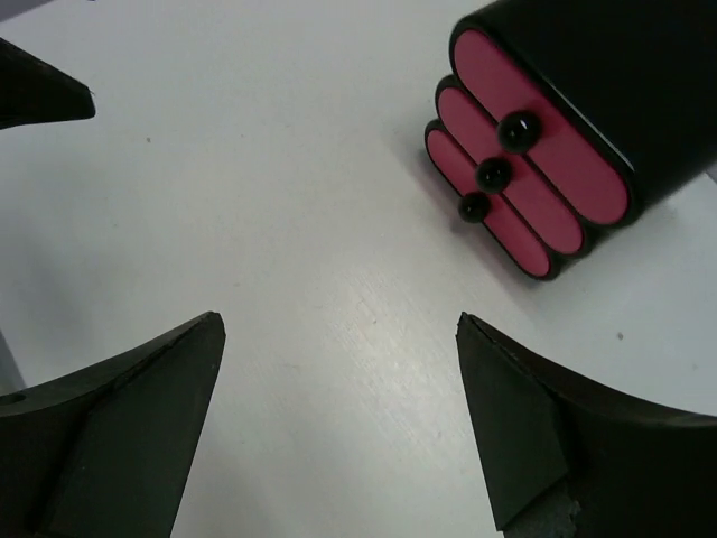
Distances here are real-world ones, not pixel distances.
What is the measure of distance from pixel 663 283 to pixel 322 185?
14.35 inches

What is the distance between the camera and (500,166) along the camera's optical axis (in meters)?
0.359

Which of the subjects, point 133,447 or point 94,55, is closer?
point 133,447

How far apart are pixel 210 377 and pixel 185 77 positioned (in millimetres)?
475

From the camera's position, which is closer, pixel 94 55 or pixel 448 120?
pixel 448 120

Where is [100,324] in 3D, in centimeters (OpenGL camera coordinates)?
(-24.4, -4.6, -41.0)

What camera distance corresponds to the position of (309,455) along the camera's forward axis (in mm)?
379

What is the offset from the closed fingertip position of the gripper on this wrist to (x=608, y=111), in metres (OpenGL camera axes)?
(0.168, 0.123, -0.131)

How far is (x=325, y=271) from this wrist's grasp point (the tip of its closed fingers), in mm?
286

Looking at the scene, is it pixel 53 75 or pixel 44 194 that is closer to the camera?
pixel 53 75

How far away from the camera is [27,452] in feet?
0.202

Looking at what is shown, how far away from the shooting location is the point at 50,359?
1.305 ft

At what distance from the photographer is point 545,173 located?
32.6 centimetres

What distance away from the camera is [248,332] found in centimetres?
41.2

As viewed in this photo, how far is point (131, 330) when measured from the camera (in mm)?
409

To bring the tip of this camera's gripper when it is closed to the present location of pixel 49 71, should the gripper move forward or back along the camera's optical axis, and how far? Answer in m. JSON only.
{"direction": "forward", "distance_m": 0.023}

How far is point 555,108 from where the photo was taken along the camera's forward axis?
288 millimetres

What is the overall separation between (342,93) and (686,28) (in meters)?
0.321

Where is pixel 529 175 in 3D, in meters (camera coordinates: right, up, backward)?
(0.135, 0.079, -0.345)

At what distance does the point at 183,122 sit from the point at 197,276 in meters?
0.184

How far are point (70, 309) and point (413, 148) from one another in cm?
38.4

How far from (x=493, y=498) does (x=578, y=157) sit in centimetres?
25.1

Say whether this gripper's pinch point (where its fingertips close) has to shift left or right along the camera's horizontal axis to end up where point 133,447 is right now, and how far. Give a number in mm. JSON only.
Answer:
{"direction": "left", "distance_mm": 41}

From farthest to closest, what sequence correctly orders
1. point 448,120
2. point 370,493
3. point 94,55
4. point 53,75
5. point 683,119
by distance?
point 94,55 → point 448,120 → point 370,493 → point 683,119 → point 53,75

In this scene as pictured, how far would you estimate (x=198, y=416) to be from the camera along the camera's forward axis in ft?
0.422

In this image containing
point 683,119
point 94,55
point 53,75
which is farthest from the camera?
point 94,55

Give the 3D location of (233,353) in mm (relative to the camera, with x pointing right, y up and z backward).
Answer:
(-116, -72, -405)
